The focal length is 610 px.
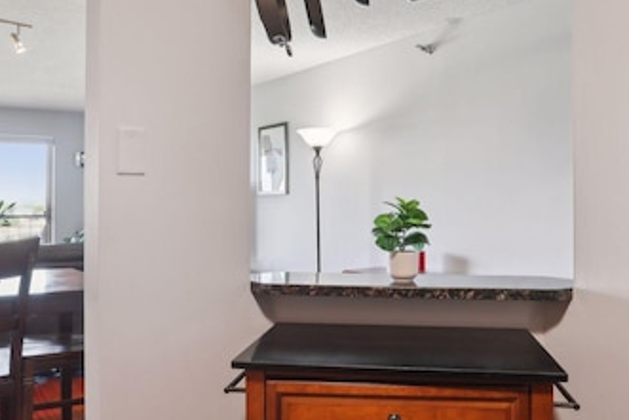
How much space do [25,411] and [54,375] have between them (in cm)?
198

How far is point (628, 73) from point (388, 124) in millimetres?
3083

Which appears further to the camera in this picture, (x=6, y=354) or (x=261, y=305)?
(x=6, y=354)

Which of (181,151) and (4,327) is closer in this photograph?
(181,151)

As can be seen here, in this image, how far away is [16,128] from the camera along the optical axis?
295 inches

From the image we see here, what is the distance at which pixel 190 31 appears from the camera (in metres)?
1.59

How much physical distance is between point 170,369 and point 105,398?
17 centimetres

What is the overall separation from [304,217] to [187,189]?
388cm

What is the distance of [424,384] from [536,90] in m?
2.64

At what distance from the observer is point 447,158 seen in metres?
4.05

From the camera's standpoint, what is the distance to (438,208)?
4106 millimetres

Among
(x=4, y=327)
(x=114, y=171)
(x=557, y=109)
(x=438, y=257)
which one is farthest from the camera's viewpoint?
(x=438, y=257)

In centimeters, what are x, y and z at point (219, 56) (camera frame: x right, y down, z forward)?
(-26, -41, 164)

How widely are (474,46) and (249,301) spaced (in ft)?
9.13

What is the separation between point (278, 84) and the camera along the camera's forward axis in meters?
5.81

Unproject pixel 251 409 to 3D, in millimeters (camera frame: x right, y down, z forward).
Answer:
(-136, 432, 1323)

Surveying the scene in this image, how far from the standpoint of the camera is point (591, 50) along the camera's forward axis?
1.53m

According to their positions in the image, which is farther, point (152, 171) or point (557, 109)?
point (557, 109)

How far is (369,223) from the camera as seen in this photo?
4706 mm

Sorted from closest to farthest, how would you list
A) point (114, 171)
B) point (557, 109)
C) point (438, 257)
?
point (114, 171) → point (557, 109) → point (438, 257)

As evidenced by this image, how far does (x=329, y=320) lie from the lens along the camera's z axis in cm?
171

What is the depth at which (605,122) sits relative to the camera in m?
1.50

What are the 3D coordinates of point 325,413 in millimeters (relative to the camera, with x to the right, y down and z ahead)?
(24, 434, 1308)
